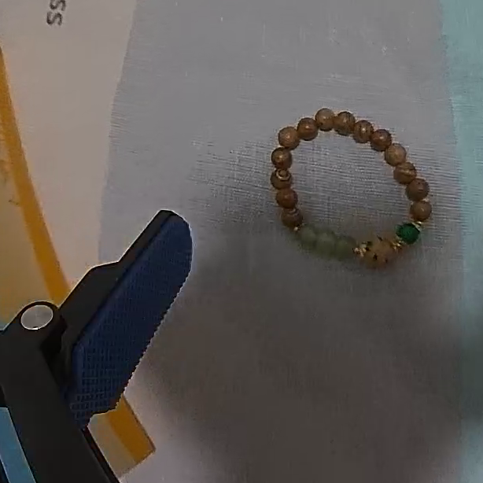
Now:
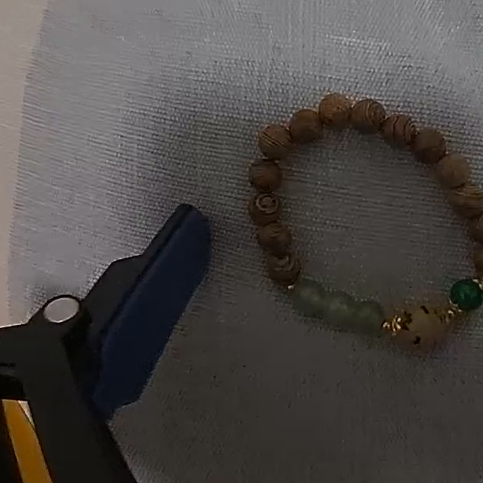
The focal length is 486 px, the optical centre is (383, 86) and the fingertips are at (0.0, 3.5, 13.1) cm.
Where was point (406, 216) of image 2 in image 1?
[369, 183]
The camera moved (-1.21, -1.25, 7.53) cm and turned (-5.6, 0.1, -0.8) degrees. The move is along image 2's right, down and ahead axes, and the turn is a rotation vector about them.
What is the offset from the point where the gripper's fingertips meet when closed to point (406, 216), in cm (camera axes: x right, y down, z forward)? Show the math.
Match in image 1: (369, 183)
Lens distortion: small
Corrected for the turn = (369, 183) rotated by (5.6, -0.1, 0.8) degrees = (367, 134)
Parallax in y = 134 − 216 = -82 px
Pixels from centre = 134 − 86 = 48 px
Depth = (focal length × move down − pixels from centre × move ahead) / parallax = (486 × (-1.25) − 48 × 7.53) / (-82) = (-607.5 − 361.44) / (-82) = -968.94 / (-82) = 11.8 cm
Right of the camera = (x − centre x) × depth / focal length = (406 − 383) × 11.8 / 486 = 0.6 cm
Down from the camera = (y − centre y) × depth / focal length = (216 − 86) × 11.8 / 486 = 3.2 cm
From the fingertips = (right, down, depth) − fingertips = (0.6, 3.2, 11.8) − (0.0, 3.5, 13.1) = (0.6, -0.3, -1.3) cm
If I closed now, would that point be between the fingertips? yes
